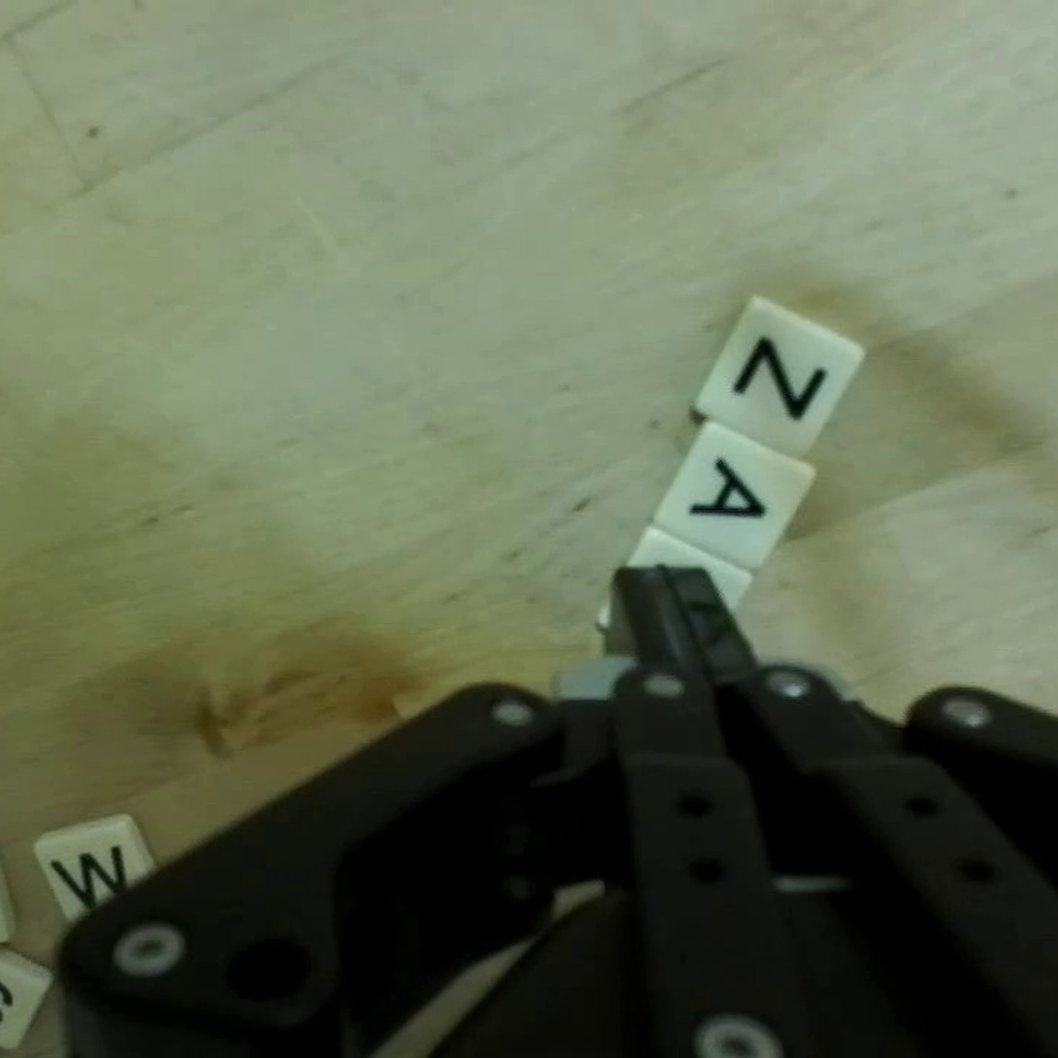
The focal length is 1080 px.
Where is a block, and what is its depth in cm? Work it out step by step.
Position in the image: (783, 372)
Edge pixels: (721, 350), (837, 408)
Size in the image = √((837 − 721)² + (408 − 350)²) = 130 px
True size ≈ 2.0 cm
Distance from the camera = focal length × true size ÷ size in the image = 1080 × 2.0 ÷ 130 = 16.6 cm
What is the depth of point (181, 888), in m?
0.093
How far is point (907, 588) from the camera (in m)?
0.171
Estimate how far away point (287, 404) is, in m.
0.170
